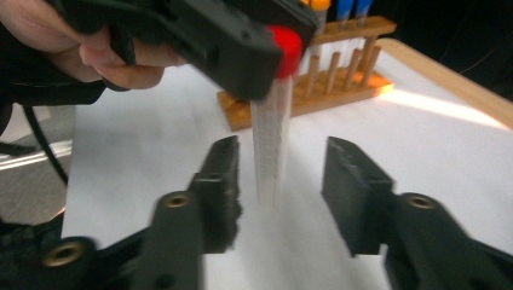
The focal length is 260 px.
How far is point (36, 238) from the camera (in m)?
0.275
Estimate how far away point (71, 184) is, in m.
0.264
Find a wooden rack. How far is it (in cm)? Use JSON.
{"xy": [335, 87], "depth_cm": 36.0}
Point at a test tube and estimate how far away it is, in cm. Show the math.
Pixel: (271, 108)
Edge pixels: (251, 114), (289, 119)
Apparent size = sqrt((289 - 251)^2 + (119 - 114)^2) = 38 px
Actual size: about 1.6 cm
Distance from the camera = focal length * actual size / apparent size = 260 * 1.6 / 38 = 10.9 cm
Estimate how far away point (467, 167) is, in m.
0.281
